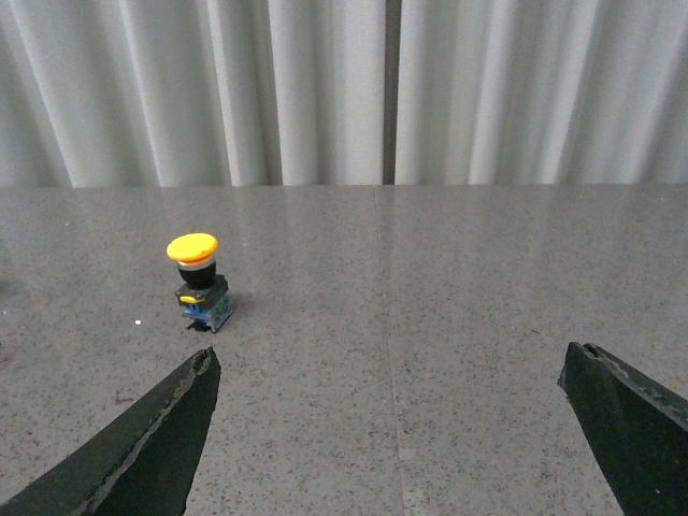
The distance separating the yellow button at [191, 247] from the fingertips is twenty-six centimetres.
